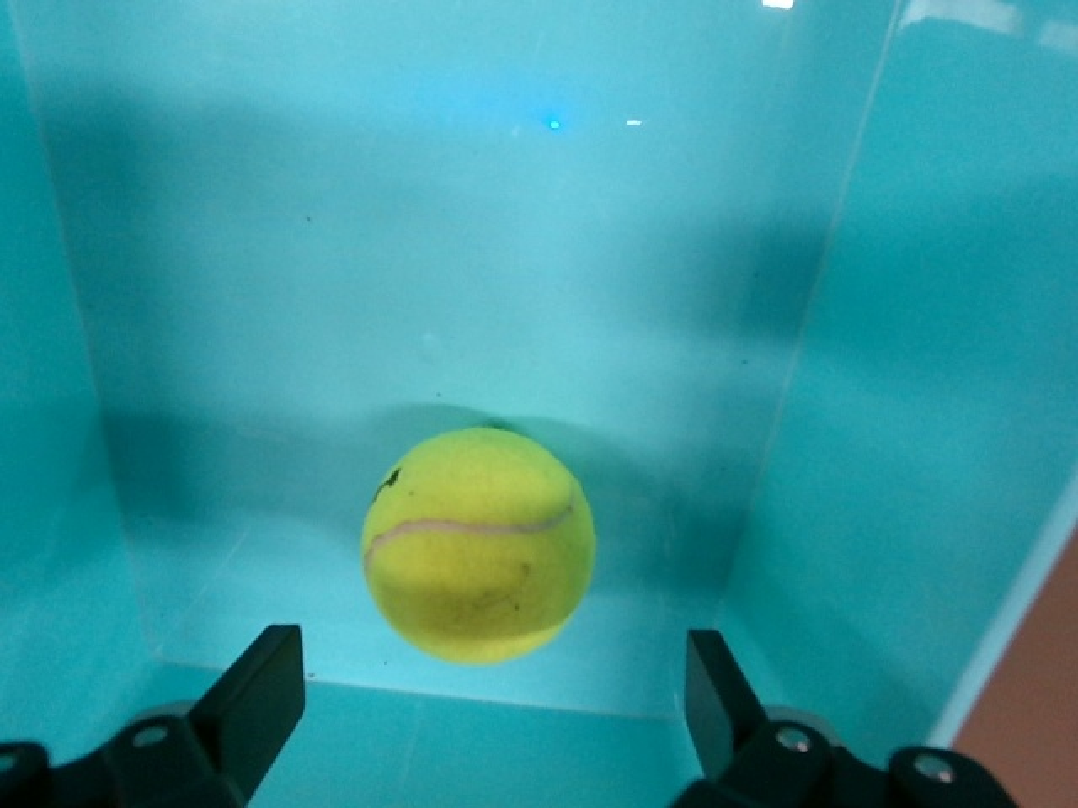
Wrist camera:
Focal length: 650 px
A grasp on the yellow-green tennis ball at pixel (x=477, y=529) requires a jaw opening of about 0.064 meters.
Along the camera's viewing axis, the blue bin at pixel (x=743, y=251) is 0.179 meters out.
